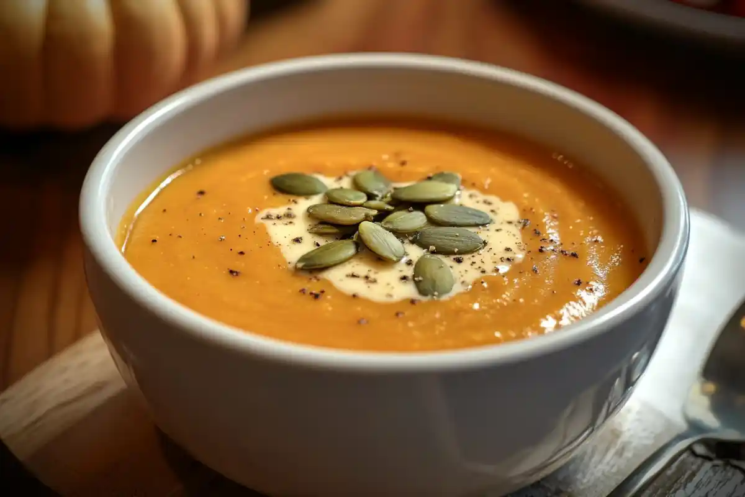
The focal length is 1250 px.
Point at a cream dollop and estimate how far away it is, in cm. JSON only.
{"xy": [398, 273], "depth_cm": 25.8}
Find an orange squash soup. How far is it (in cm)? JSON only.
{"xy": [383, 238], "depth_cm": 26.4}
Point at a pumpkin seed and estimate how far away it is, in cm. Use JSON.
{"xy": [448, 240], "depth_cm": 26.6}
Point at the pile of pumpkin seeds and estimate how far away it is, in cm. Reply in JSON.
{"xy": [390, 222], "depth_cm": 27.0}
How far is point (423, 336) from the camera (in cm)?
24.0
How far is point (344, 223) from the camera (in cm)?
27.0
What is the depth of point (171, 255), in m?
0.263
